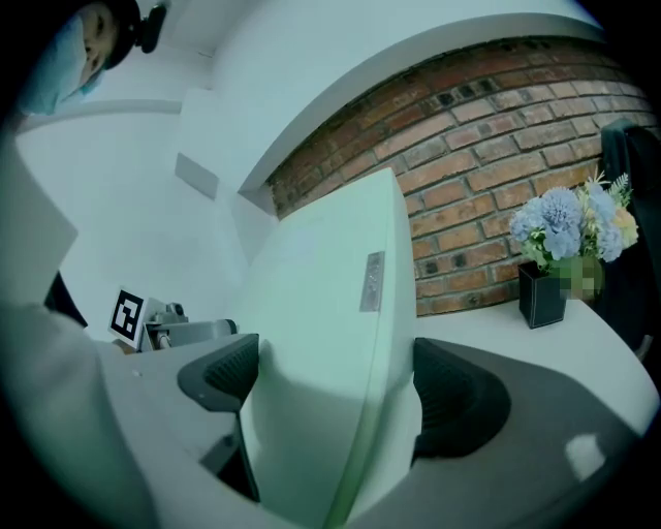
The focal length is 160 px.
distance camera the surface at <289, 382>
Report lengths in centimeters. The distance between the lens and the surface at <289, 382> is 6.3 centimeters.
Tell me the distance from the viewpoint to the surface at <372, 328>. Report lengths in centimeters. The estimated depth of the surface at <372, 328> from the camera is 5.9 centimeters.
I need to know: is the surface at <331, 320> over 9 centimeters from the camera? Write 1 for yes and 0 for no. 0
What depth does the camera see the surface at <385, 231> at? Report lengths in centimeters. In camera coordinates, the surface at <385, 231> has a depth of 8.4 centimeters.
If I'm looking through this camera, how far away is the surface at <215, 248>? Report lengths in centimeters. The surface at <215, 248> sits 56.3 centimeters from the camera.
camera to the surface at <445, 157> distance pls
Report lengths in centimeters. The picture puts the surface at <445, 157> at a depth of 28.9 centimeters.
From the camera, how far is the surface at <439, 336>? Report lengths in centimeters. The distance between the lens and the surface at <439, 336> is 32.9 centimeters.
